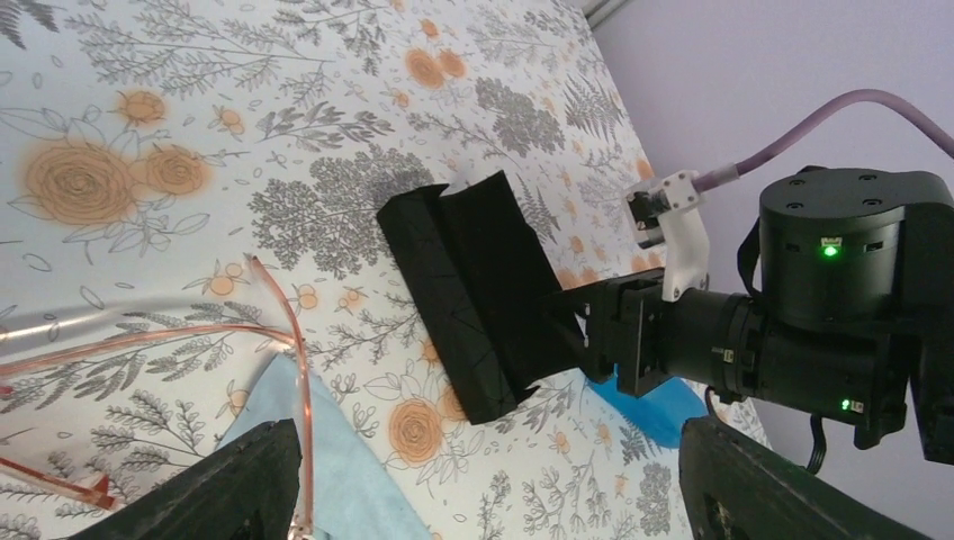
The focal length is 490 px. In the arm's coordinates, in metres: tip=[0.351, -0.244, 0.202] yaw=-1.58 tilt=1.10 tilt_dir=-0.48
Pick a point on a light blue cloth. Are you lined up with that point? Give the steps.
Light blue cloth: at (362, 506)
Going straight down, the gripper lands at: (217, 487)
Offset right in the picture ≈ 0.077 m
Offset up in the picture ≈ -0.007 m
Picture right, in the arm's axes = (cos(yaw), sin(yaw)) = (cos(-1.58), sin(-1.58)) = (-0.009, -1.000)
Picture up, in the arm's axes = (-sin(yaw), cos(yaw)) = (1.000, -0.009)
Move = offset right · picture right + offset up · picture up = 0.077 · (-0.009, -1.000) + (-0.007) · (1.000, -0.009) = (-0.008, -0.077) m
New position = tip + move = (0.351, -0.244) + (-0.008, -0.077) = (0.343, -0.321) m
Distance to move = √((-0.008)² + (-0.077)²) = 0.077 m
Lined up (within 0.02 m)? 0.077 ≥ 0.02, so no
